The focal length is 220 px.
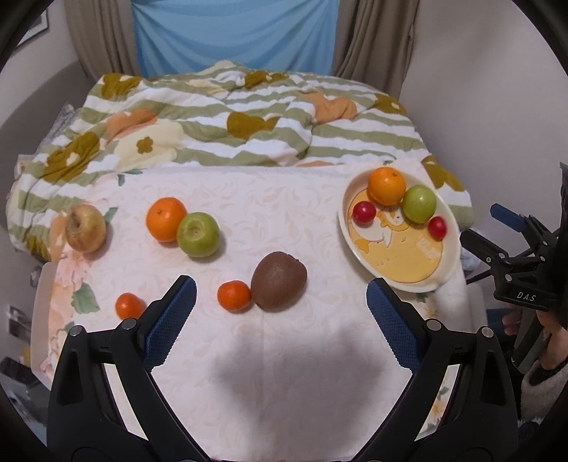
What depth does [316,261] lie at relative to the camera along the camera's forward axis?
26.0cm

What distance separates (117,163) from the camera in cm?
57.8

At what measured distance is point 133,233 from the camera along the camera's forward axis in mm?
266

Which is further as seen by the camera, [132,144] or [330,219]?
[132,144]

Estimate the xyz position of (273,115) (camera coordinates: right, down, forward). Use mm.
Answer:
(-35, -374, 741)

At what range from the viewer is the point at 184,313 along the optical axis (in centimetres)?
9.1

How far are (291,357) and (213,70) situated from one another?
1.283m

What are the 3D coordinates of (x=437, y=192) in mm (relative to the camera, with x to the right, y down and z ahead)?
(410, -66, 470)

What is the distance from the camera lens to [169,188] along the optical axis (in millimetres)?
314

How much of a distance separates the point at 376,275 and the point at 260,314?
133 millimetres

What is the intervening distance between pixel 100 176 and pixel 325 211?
775 mm

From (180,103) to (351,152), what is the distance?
2.287 feet

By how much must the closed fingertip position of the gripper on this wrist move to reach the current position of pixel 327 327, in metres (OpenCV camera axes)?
(0.050, 0.087, 0.085)

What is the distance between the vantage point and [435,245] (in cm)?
26.7

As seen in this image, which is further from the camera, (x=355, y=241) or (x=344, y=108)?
(x=344, y=108)

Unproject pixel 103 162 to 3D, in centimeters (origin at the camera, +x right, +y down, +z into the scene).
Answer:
(-66.1, -20.2, 58.8)

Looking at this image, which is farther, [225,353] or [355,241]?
[355,241]

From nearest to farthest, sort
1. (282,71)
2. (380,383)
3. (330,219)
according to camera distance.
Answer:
1. (380,383)
2. (330,219)
3. (282,71)

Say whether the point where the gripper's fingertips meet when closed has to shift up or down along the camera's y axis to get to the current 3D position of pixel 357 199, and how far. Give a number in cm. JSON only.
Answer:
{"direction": "up", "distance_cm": 6.1}

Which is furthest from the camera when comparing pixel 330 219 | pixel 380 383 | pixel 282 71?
pixel 282 71

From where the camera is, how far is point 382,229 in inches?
11.12

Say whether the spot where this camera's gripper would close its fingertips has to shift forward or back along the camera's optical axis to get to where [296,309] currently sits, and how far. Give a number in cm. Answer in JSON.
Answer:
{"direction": "forward", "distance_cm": 9.6}

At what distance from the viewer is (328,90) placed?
0.906 meters

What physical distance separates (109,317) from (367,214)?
1.205 feet

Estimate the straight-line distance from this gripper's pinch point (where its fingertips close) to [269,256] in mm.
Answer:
96

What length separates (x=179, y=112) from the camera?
2.412ft

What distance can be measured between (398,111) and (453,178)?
0.547 meters
